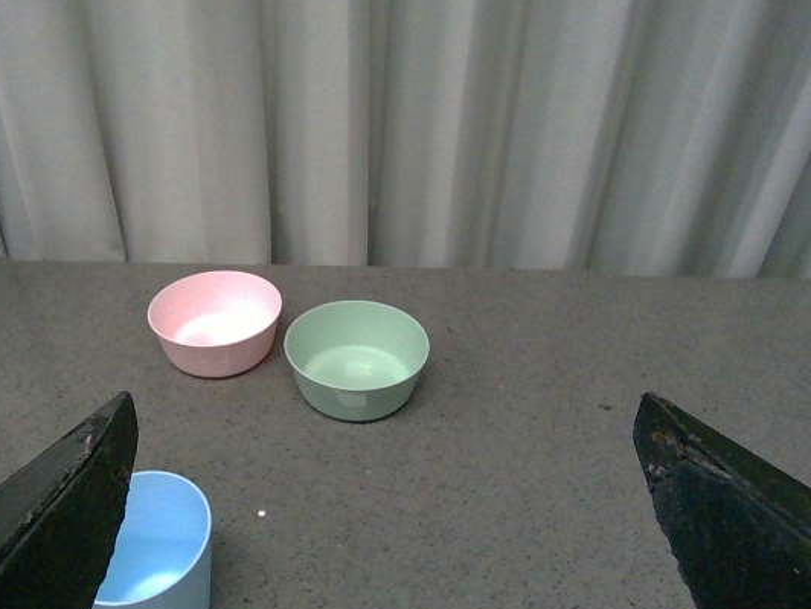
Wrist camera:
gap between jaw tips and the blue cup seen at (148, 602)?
That's about 24.6 centimeters.

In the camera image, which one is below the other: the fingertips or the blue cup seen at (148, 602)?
The blue cup seen at (148, 602) appears below the fingertips in the camera image.

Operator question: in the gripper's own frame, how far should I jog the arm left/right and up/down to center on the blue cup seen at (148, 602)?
Go 9.1 centimeters to the left and 20.9 centimeters down.

